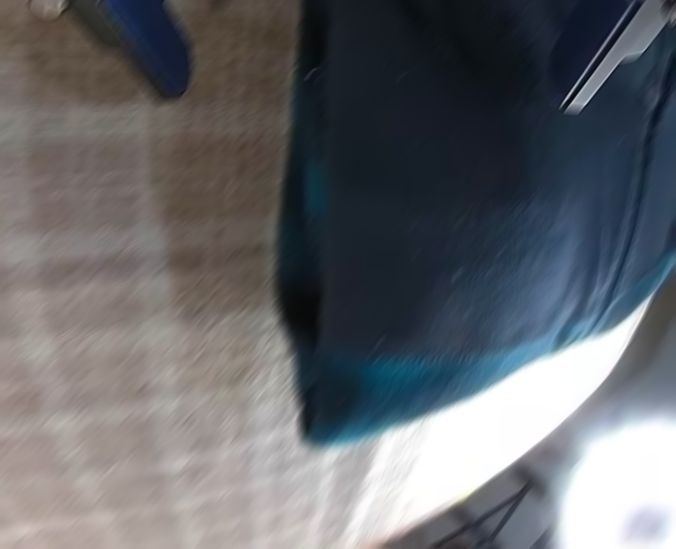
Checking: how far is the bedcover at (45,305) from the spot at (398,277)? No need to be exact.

~0.13m.

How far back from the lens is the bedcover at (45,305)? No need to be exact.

~0.14m.

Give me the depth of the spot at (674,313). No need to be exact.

~2.08m.

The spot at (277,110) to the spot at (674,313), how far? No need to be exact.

~2.75m.

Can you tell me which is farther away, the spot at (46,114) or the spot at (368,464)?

The spot at (368,464).

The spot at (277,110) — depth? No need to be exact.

~0.15m.

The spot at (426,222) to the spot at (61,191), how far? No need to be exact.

~0.11m.

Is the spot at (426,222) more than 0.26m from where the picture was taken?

No.

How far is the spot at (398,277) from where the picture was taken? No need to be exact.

~0.13m.

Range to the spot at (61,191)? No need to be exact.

~0.13m.

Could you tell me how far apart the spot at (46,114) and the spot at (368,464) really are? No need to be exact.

~0.30m.

